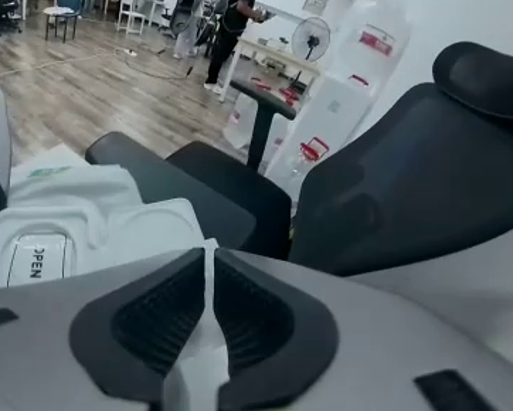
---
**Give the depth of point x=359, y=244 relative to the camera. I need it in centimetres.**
Close to 40.7 cm.

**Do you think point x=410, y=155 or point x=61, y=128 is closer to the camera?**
Pretty sure it's point x=410, y=155.

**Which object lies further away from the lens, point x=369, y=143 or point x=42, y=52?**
The farther one is point x=42, y=52.

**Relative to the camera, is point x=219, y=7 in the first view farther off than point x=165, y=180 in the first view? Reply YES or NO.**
YES

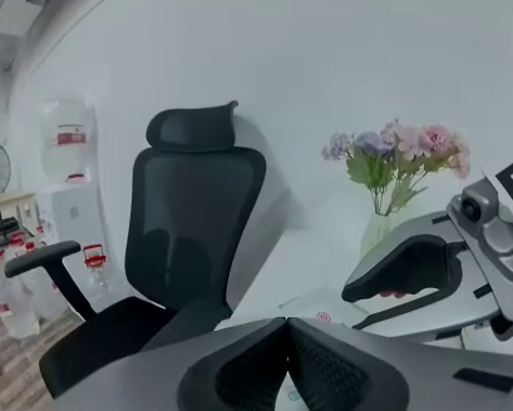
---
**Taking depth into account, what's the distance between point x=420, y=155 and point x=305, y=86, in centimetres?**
Around 44.3 cm, point to point.

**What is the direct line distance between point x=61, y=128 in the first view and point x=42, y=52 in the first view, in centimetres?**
177.9 cm or so.

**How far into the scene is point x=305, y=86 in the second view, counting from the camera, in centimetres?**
Depth: 54.7 cm.

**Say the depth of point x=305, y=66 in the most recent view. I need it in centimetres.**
I'd estimate 53.4 cm.

